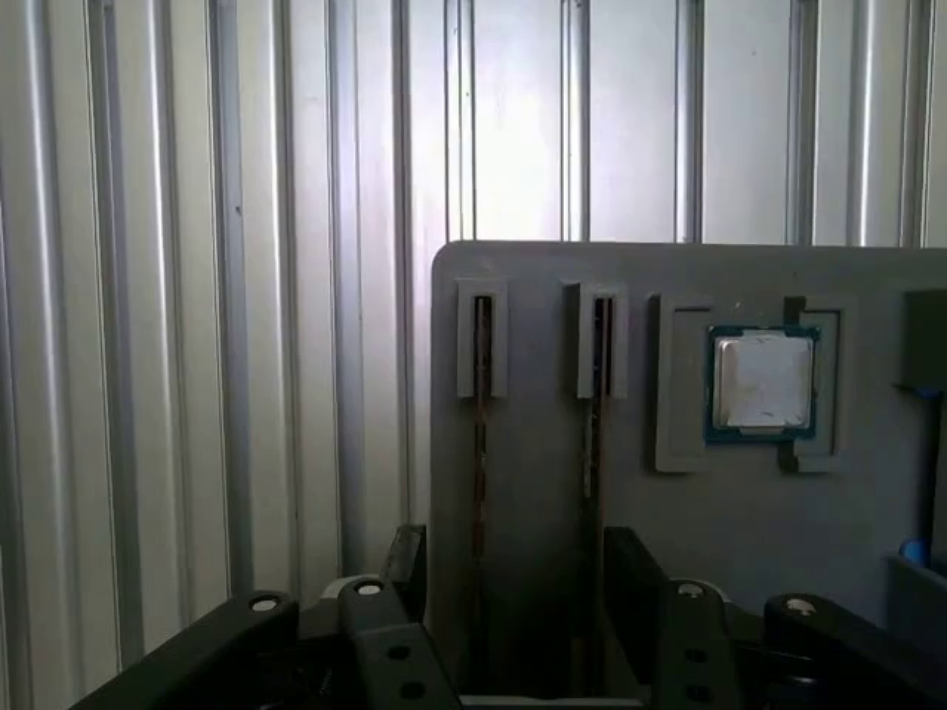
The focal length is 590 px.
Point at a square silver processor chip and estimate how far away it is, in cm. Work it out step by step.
Pixel: (761, 366)
Edges: (761, 433), (764, 331)
Size in pixels = sqrt((764 - 761)^2 + (433 - 331)^2) = 102 px
Actual size ≈ 3.3 cm
Distance = focal length * actual size / size in pixels = 590 * 3.3 / 102 = 19.1 cm
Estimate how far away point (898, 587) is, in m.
0.198
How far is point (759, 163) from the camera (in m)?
0.199
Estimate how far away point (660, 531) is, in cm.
19.9
